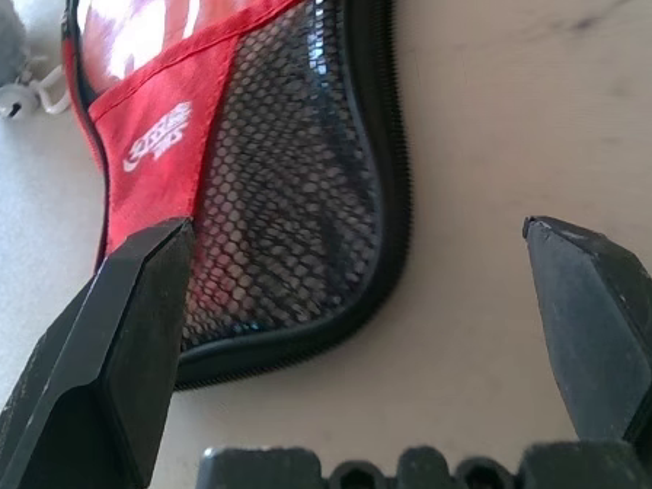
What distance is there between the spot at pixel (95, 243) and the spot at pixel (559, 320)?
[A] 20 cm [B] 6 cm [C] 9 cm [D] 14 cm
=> [A]
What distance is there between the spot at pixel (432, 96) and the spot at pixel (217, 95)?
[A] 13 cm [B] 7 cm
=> [B]
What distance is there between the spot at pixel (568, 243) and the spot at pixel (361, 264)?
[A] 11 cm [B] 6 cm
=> [B]
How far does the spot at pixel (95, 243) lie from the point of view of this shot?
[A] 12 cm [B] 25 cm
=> [B]
